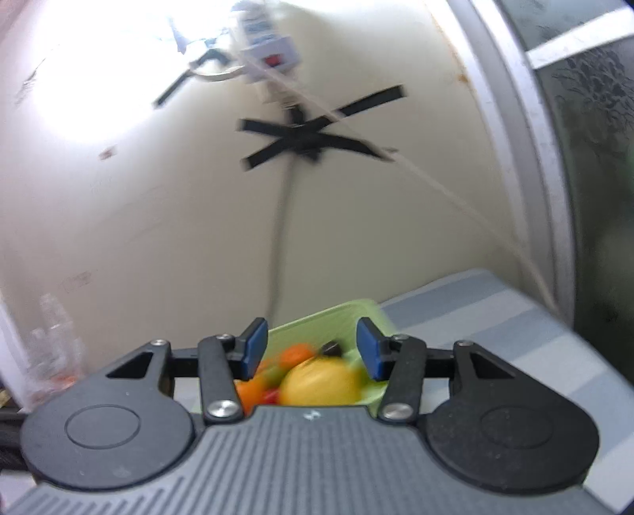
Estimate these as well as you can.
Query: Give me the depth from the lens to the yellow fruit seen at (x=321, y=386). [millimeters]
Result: The yellow fruit seen at (x=321, y=386) sits about 200 millimetres away.
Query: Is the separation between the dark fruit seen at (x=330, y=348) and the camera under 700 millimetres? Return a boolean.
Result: True
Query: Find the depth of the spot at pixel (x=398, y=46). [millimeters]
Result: Somewhere near 323 millimetres.
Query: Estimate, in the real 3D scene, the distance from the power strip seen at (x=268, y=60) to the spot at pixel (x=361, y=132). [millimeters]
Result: About 154 millimetres.
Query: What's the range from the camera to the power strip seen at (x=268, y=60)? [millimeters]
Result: Its depth is about 287 millimetres.
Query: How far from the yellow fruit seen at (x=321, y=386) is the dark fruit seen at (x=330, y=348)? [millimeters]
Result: About 100 millimetres.
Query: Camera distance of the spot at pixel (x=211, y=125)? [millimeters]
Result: Roughly 381 millimetres.
